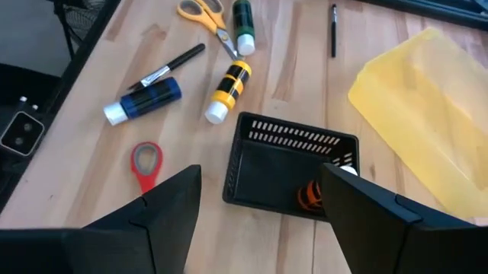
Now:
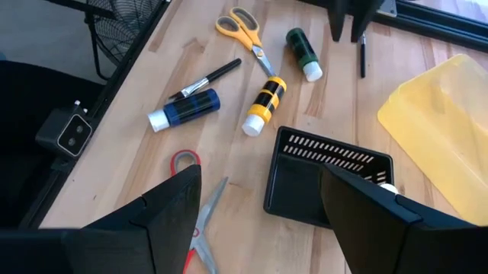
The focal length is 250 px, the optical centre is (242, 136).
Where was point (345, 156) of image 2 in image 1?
[311, 139]
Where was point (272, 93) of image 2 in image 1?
[235, 78]
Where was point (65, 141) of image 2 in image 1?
[11, 140]
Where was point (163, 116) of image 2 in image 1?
[120, 109]
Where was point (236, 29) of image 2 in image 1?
[200, 12]
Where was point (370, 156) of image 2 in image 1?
[336, 138]
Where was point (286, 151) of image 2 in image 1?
[251, 138]
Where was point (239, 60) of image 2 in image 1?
[202, 45]
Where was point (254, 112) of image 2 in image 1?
[216, 99]
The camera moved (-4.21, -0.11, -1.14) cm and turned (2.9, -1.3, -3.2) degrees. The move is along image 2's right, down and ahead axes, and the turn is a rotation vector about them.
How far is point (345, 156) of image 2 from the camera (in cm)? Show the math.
Same point in image 1: (311, 139)
Lens distortion: small
Without the rotation = (311, 139) rotated by (-2.9, 1.3, 3.2) degrees = (317, 156)
Parallax in x = 317 − 345 = -28 px
Pixels from centre = 317 − 242 = 75 px
Depth = (focal length × move right − pixels from centre × move ahead) ÷ parallax = (250 × (-4.21) − 75 × (-1.14)) ÷ (-28) = (-1052.5 − (-85.5)) ÷ (-28) = -967 ÷ (-28) = 34.5 cm
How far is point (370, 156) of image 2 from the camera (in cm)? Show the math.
Same point in image 1: (336, 138)
Lens distortion: small
Without the rotation = (336, 138) rotated by (-2.9, 1.3, 3.2) degrees = (342, 156)
Parallax in x = 342 − 370 = -28 px
Pixels from centre = 342 − 242 = 100 px
Depth = (focal length × move right − pixels from centre × move ahead) ÷ parallax = (250 × (-4.21) − 100 × (-1.14)) ÷ (-28) = (-1052.5 − (-114)) ÷ (-28) = -938.5 ÷ (-28) = 33.5 cm
